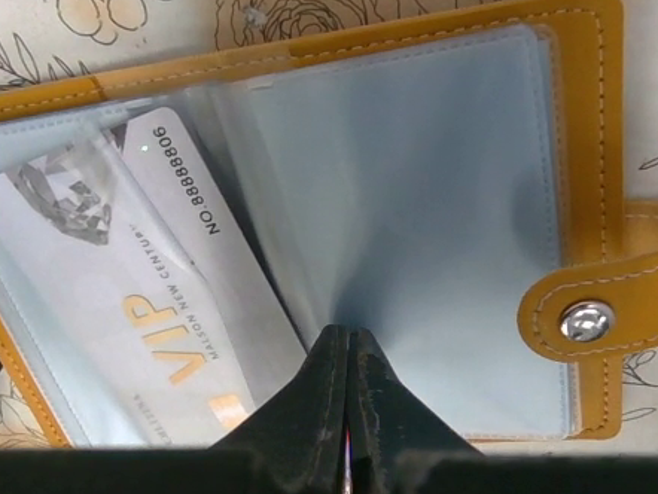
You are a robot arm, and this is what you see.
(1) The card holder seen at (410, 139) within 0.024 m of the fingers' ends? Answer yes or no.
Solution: no
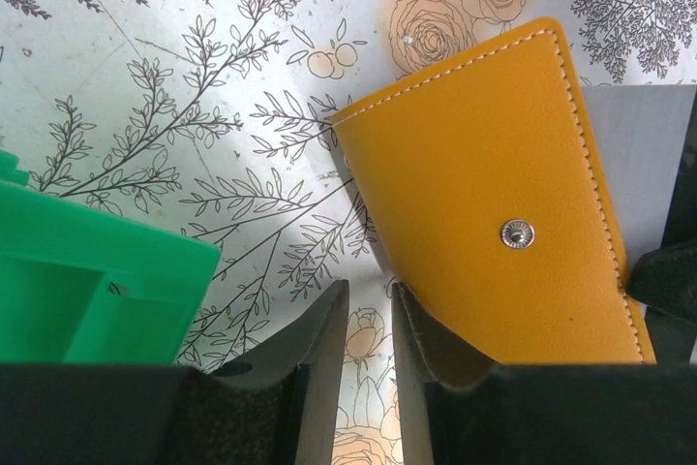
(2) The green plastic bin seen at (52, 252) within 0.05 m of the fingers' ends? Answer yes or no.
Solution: no
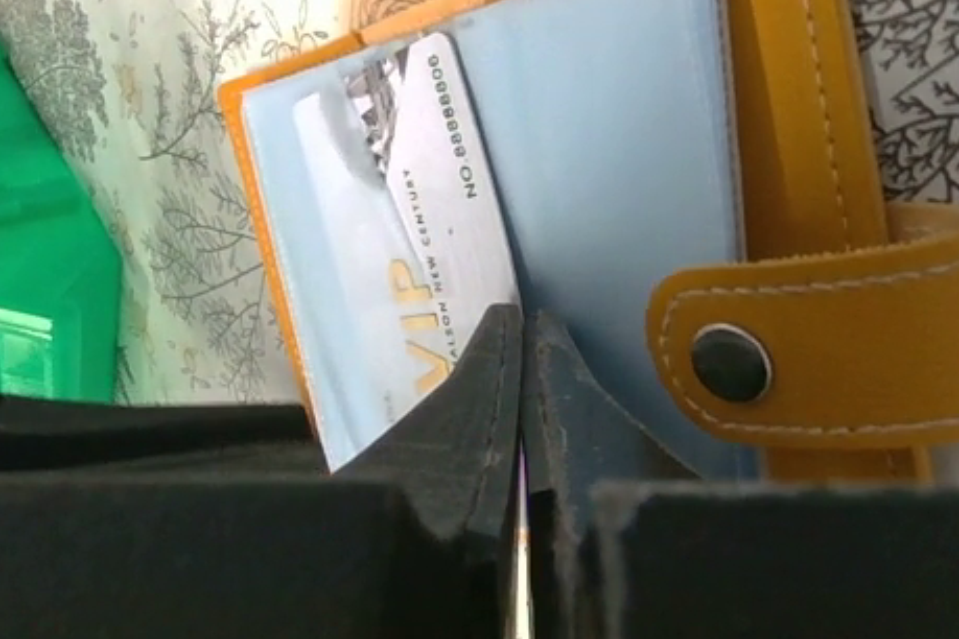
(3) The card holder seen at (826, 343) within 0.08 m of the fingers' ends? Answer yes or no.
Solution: yes
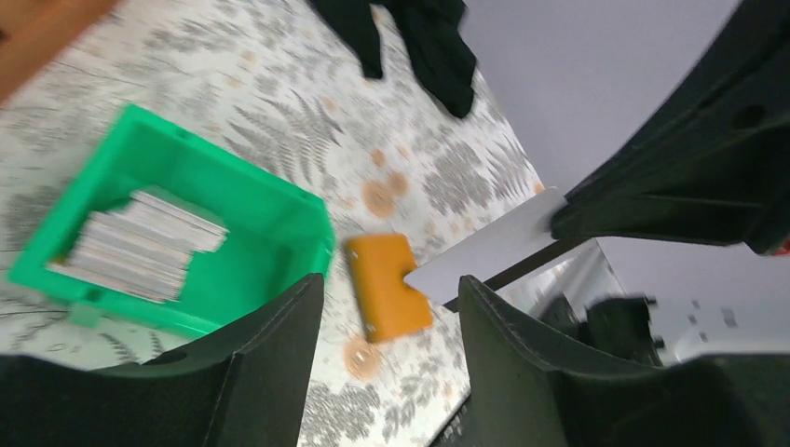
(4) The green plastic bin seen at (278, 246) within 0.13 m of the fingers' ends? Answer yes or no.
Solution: no
